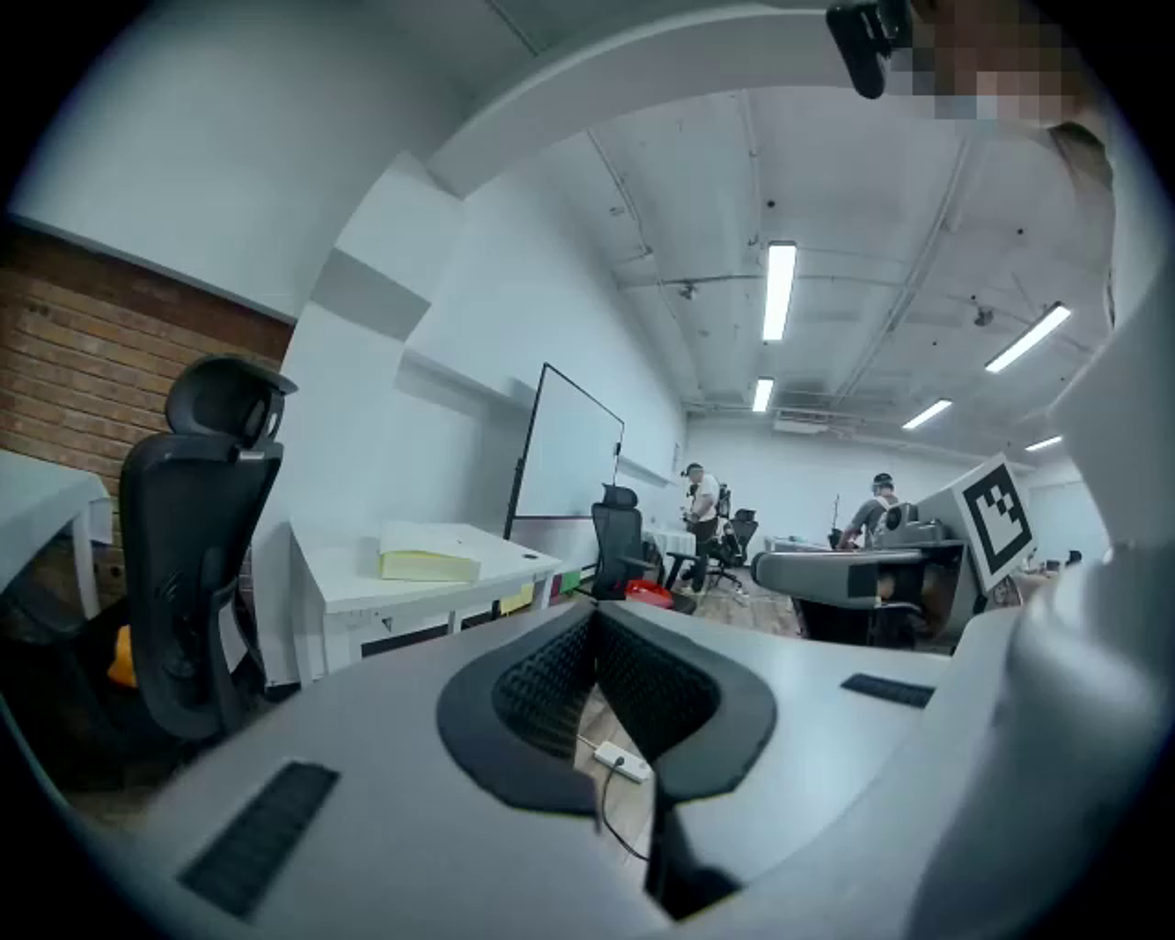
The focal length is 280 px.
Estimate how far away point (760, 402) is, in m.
3.760
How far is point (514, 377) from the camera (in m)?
1.526
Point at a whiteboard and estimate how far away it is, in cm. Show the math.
Position in the image: (573, 439)
Endpoints: (560, 517), (583, 391)
Size in the image = sqrt((583 - 560)**2 + (517 - 391)**2) = 128 px
Actual size ~ 87.2 cm
Distance = focal length * actual size / size in the image = 280 * 87.2 / 128 = 190.8 cm
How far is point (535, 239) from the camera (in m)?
1.458
